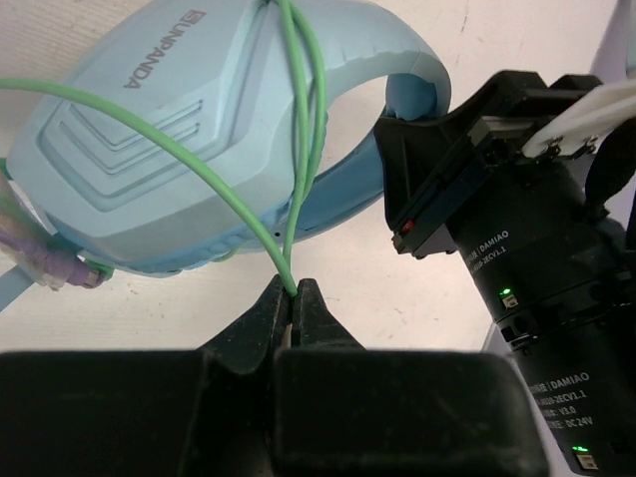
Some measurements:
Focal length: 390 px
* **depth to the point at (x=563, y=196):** 15.3 centimeters.
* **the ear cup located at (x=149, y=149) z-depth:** 12.3 centimeters.
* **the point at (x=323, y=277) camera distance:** 41.4 centimeters.
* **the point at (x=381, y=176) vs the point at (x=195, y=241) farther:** The point at (x=381, y=176).
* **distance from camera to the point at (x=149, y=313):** 32.2 centimeters.
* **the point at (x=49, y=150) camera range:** 12.8 centimeters.
